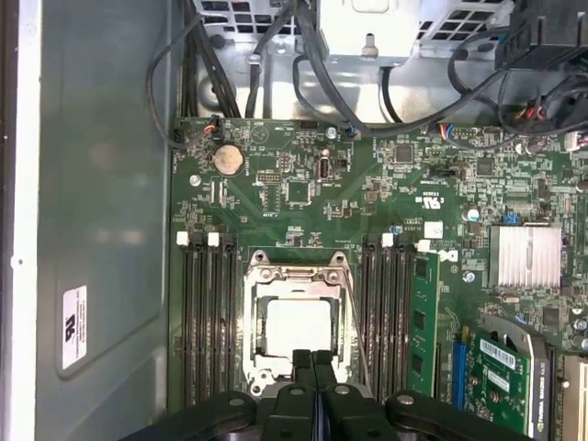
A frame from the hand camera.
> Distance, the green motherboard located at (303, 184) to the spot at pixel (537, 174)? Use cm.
16.8 cm.
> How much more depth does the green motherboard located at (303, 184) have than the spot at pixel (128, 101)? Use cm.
6.8 cm.
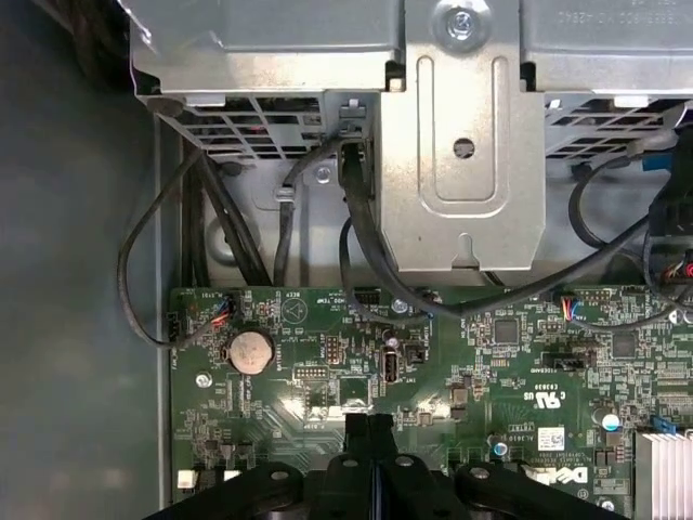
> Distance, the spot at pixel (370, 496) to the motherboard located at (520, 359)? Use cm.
13.8 cm.
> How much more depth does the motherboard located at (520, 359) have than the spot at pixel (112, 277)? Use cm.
4.9 cm.
